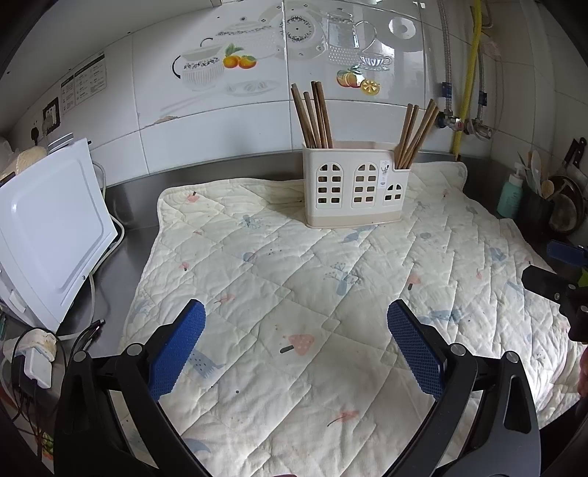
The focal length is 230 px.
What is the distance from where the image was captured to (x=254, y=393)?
170 mm

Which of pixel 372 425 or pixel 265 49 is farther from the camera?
pixel 265 49

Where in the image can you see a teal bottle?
(511, 191)

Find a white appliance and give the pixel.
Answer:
(48, 235)

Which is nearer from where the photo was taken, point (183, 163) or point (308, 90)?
point (308, 90)

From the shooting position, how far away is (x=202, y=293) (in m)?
0.28

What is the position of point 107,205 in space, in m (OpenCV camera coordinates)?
(-0.476, -0.081, 0.418)

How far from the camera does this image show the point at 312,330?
231mm

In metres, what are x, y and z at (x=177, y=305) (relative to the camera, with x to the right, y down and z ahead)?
(-0.156, 0.090, 0.259)

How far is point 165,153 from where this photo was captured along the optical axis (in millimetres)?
407

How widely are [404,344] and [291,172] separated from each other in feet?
1.36

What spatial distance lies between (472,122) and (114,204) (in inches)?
38.34

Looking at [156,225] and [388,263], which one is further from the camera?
[156,225]

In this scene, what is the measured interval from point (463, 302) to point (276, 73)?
0.50 m

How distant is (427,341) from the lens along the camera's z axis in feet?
0.23

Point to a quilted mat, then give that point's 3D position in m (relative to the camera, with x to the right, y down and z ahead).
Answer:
(294, 279), at (-0.002, 0.056, 0.298)

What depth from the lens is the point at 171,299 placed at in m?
0.27

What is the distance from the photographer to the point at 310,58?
347 millimetres

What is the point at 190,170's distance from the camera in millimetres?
425

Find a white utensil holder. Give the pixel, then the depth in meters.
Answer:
(355, 189), 0.365 meters

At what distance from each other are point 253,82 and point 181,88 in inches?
5.79
